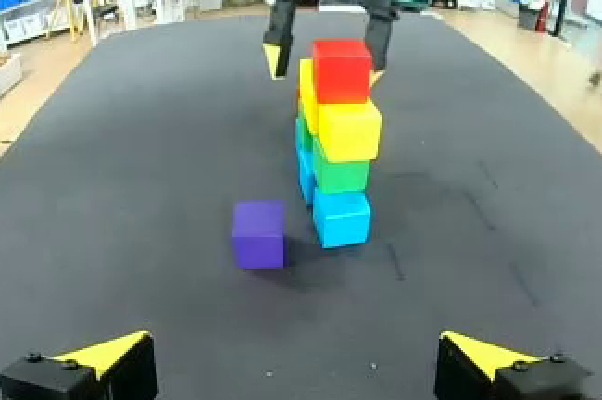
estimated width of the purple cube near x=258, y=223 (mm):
30
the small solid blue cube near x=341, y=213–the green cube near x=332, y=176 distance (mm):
24
